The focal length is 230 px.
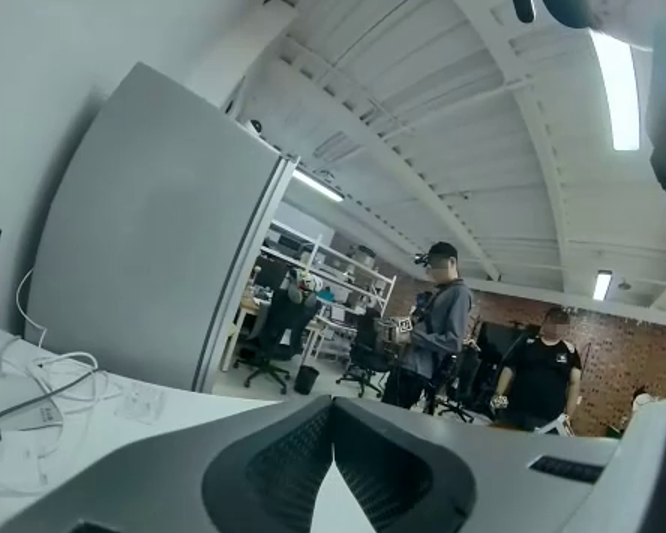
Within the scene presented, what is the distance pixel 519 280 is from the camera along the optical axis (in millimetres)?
4183

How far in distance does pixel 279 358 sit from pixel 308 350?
540 mm

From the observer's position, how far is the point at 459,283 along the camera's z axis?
1278mm

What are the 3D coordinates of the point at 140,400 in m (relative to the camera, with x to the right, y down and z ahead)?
(-0.437, 0.295, 0.372)

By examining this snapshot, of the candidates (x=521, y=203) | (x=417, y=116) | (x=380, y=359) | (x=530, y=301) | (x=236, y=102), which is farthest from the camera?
(x=530, y=301)

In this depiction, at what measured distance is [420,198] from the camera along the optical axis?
2.869 meters

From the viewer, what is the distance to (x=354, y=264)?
413.3 cm

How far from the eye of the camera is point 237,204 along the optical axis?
0.614 metres

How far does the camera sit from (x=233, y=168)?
586 mm

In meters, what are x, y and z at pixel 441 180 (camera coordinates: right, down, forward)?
(1.353, -1.083, 2.607)

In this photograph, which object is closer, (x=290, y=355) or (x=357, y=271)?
(x=290, y=355)

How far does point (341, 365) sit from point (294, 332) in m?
2.043

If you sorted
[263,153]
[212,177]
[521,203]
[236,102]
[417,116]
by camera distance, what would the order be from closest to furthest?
1. [212,177]
2. [263,153]
3. [236,102]
4. [417,116]
5. [521,203]

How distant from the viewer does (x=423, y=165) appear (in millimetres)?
2498

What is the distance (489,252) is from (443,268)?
3.278 metres

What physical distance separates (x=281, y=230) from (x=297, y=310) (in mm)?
1873

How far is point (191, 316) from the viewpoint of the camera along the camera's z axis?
56.6 centimetres

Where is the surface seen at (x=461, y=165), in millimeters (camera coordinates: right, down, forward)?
(1402, -1122, 2208)

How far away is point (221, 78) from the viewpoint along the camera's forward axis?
1.008 meters

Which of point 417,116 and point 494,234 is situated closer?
point 417,116

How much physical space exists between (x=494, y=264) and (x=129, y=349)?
5298 mm

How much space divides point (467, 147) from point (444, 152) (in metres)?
0.253

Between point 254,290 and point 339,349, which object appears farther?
point 339,349
